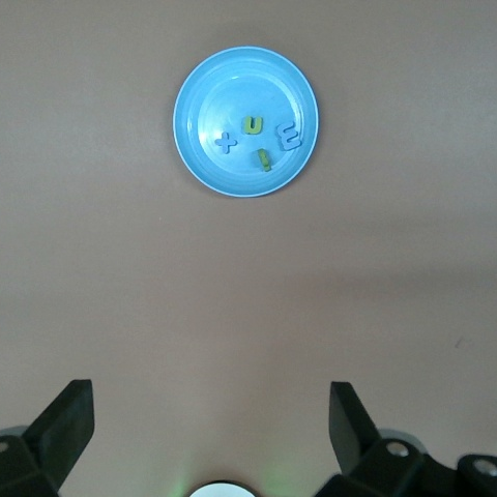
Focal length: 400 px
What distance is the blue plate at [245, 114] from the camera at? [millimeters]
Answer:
564
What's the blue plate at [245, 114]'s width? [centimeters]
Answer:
19.9
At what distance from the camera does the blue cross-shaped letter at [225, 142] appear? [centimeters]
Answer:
57.0
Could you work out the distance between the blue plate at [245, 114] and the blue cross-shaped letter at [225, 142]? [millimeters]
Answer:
48
